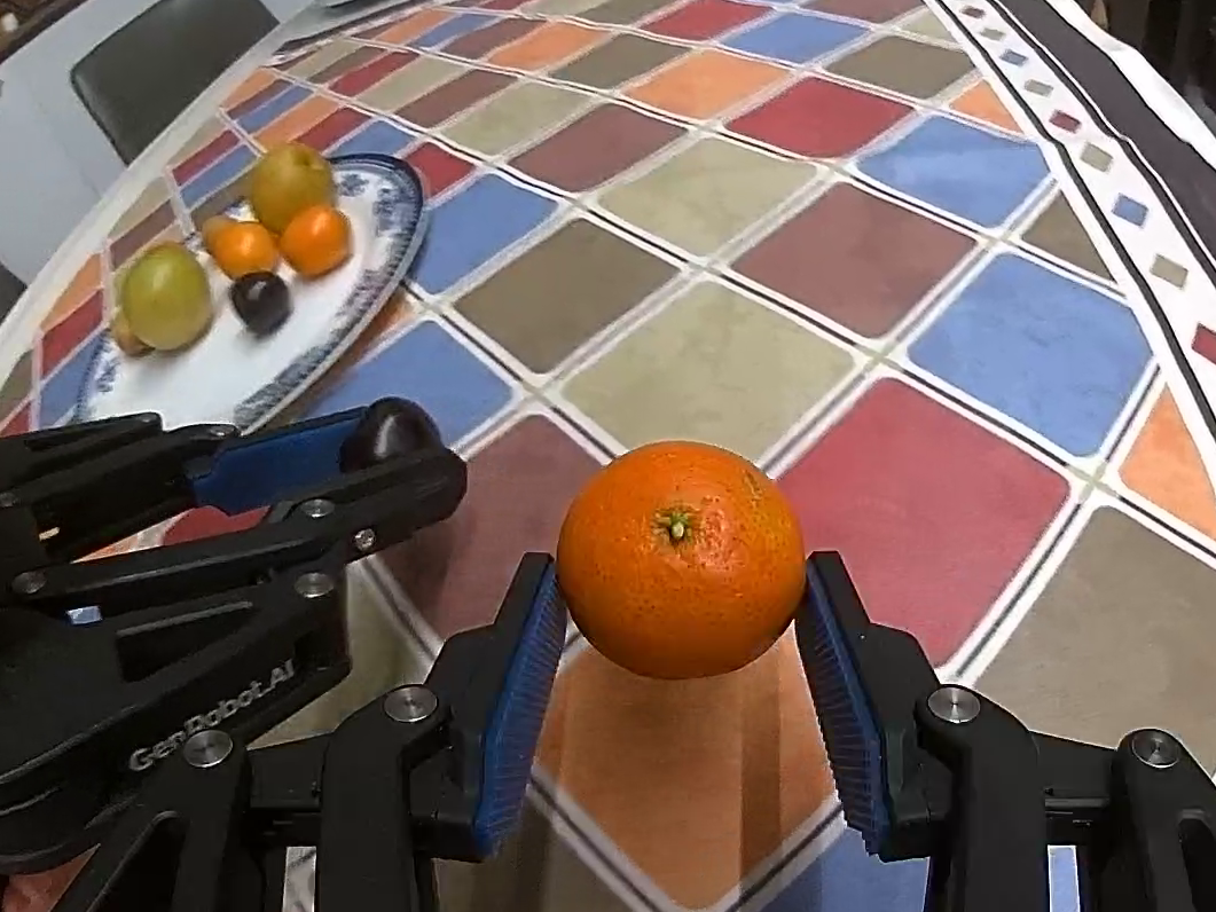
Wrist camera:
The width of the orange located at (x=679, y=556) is 39 mm.
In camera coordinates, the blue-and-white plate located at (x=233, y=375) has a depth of 263 mm.
